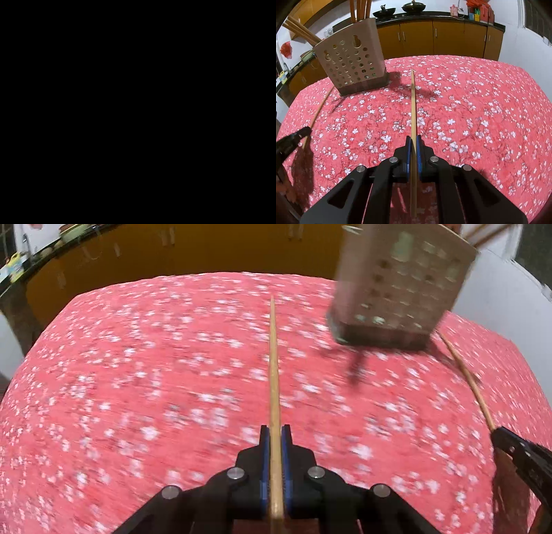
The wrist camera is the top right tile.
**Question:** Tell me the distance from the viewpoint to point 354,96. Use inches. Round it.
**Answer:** About 8in from the camera.

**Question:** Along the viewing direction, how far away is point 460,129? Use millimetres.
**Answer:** Estimated at 136mm.

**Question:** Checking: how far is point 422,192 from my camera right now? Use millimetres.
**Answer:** Maybe 91mm.

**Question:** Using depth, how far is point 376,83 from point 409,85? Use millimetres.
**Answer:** ~72mm

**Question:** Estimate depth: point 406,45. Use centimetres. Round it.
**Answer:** Looks like 112cm.

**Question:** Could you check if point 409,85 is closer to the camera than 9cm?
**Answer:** nope

